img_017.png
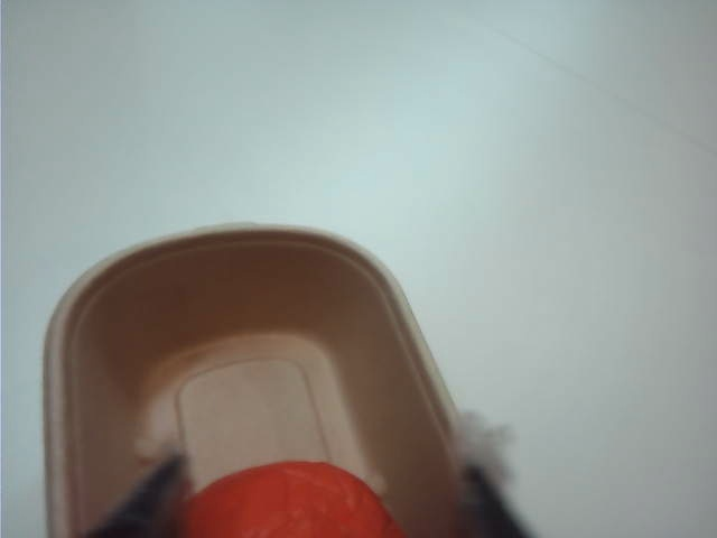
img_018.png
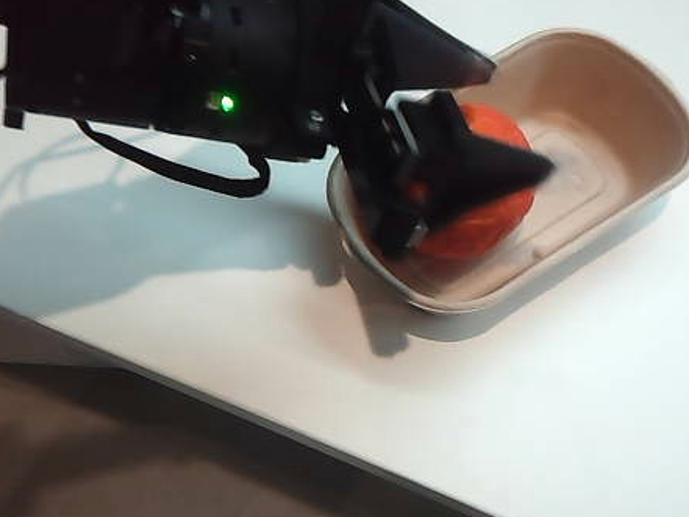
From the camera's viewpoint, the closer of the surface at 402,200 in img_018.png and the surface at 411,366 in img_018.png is the surface at 402,200 in img_018.png.
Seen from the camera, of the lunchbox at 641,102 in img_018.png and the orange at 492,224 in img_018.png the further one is the lunchbox.
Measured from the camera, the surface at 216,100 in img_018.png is 246 mm away.
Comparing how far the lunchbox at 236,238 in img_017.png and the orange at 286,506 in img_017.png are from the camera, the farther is the lunchbox.
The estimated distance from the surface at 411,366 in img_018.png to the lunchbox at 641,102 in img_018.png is 188 mm.
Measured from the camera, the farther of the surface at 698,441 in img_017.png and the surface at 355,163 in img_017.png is the surface at 355,163 in img_017.png.
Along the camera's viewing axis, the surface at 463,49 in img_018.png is 315 mm out.
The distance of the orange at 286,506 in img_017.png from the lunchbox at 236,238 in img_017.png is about 104 mm.
